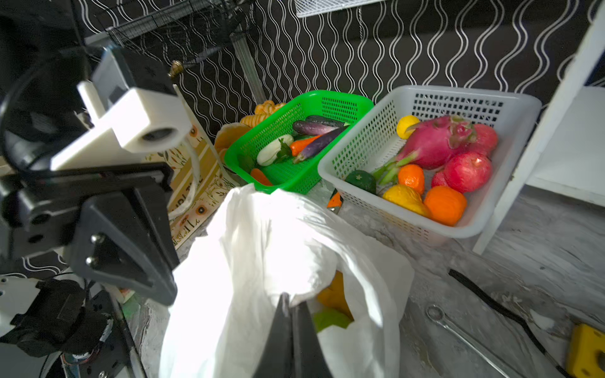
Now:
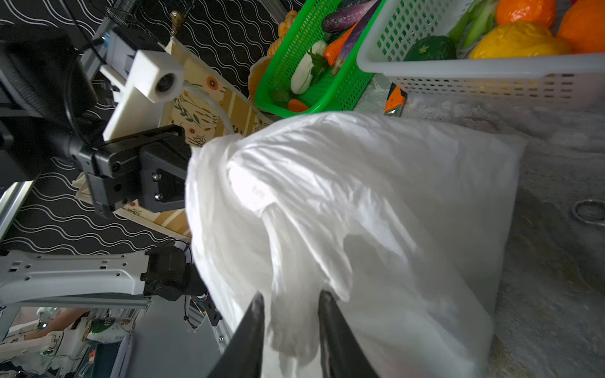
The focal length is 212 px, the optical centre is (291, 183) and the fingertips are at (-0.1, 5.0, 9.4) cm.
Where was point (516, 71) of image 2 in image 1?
[405, 217]
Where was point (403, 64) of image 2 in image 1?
[346, 183]
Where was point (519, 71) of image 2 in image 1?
[406, 217]
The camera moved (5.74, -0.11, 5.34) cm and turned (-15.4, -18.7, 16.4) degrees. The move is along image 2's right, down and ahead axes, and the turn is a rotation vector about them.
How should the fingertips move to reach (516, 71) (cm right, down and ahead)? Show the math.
In image 1: (405, 217)
Lens distortion: small, but non-square pixels can throw off triangulation
Depth by eye ~ 16.8 cm
Right of the camera ~ 18.0 cm
Down from the camera ~ -8.4 cm
From the fingertips = (right, down, depth) - fingertips = (18.0, -8.4, 16.8) - (-0.1, 5.0, 9.4) = (18.1, -13.4, 7.4) cm
Between the fingers? no
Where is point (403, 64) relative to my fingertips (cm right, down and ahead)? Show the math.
In image 1: (346, 183)
Lens distortion: small, but non-square pixels can throw off triangulation
Depth by eye ~ 24.2 cm
Right of the camera ~ 12.9 cm
Down from the camera ~ -12.8 cm
From the fingertips = (right, down, depth) - fingertips = (12.9, -12.8, 24.2) - (-0.1, 5.0, 9.4) = (13.0, -17.8, 14.8) cm
Between the fingers? no
